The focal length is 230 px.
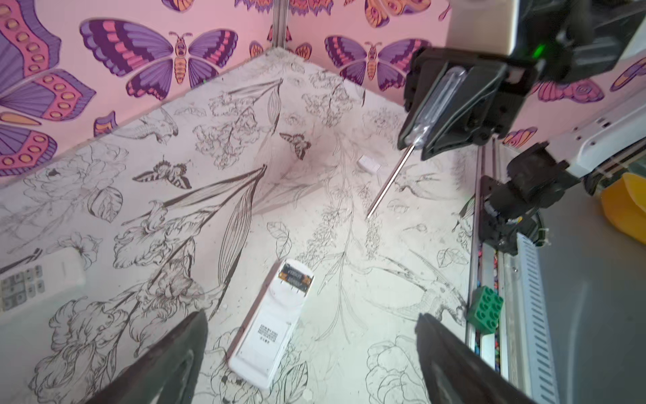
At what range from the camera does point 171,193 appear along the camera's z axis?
0.391 m

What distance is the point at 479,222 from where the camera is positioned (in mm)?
480

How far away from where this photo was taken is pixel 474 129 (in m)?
0.210

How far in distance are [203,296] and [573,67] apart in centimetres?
47.8

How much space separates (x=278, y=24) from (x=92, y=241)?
2.575 feet

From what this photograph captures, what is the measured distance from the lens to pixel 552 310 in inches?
15.40

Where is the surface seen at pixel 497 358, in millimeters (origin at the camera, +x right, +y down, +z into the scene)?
(276, 221, 333)

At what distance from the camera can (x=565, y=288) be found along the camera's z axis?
0.421m

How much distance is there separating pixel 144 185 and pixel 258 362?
0.325 m

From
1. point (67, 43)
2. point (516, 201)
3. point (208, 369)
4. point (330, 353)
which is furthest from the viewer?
point (516, 201)

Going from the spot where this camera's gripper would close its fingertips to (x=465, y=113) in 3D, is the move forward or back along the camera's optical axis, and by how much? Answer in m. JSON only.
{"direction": "forward", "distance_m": 0.106}

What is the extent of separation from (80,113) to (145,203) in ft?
0.723

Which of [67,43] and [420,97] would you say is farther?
[67,43]

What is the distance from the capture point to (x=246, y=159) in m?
0.465

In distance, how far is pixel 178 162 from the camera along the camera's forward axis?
1.411 ft

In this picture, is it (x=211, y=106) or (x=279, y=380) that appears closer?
(x=279, y=380)

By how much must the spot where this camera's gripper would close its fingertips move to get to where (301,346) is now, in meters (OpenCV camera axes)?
(-0.011, 0.132, 0.204)

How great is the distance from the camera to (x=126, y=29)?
423 millimetres

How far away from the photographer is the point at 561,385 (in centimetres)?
32.5

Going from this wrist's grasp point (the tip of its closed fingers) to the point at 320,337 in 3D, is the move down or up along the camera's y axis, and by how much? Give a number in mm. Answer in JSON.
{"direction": "down", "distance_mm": 127}

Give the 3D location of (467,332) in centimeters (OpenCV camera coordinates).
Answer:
(24.2, 19.3, 34.7)

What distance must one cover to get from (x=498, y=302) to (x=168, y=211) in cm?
54.6

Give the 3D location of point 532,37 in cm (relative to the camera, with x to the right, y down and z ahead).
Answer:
(21.5, -14.4, 21.9)

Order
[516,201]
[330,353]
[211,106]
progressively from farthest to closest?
[211,106] > [516,201] > [330,353]

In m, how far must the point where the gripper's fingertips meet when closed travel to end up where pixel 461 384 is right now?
0.053

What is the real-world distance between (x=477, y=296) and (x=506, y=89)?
0.313m
